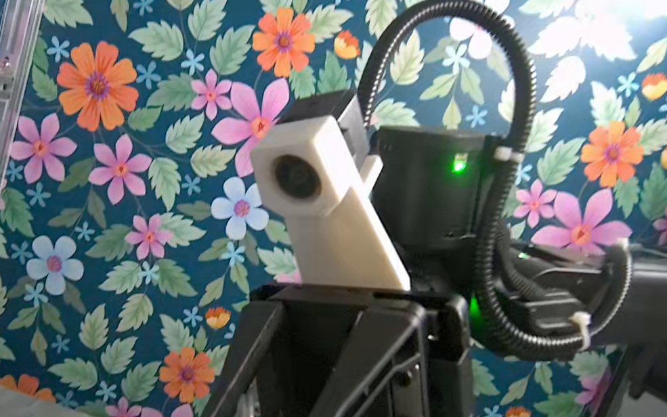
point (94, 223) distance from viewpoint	64cm.
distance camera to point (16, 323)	64cm.
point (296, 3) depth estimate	65cm.
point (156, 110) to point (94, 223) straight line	19cm.
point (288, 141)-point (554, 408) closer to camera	Point (288, 141).
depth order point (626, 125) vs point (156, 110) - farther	Point (626, 125).
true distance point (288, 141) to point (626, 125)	73cm.
